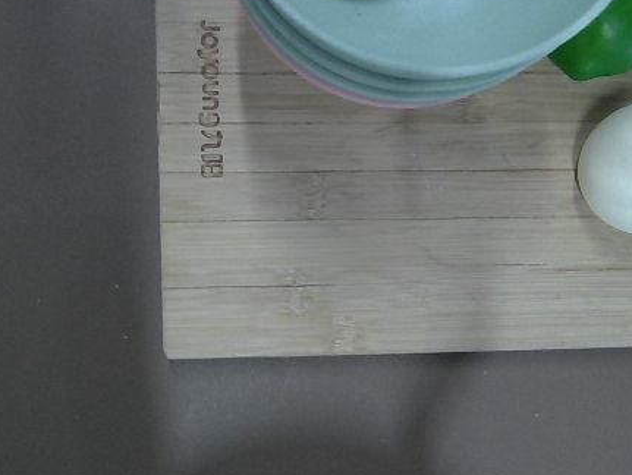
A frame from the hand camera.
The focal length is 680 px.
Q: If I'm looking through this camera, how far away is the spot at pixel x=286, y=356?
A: I'd estimate 0.333 m.
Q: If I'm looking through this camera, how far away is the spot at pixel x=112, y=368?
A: I'd estimate 0.328 m.
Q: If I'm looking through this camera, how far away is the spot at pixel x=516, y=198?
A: I'd estimate 0.319 m.
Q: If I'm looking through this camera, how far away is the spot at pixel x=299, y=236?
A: I'd estimate 0.313 m.
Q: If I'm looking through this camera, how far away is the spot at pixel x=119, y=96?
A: I'd estimate 0.315 m.
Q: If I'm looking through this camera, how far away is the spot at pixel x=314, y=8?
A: I'd estimate 0.235 m.
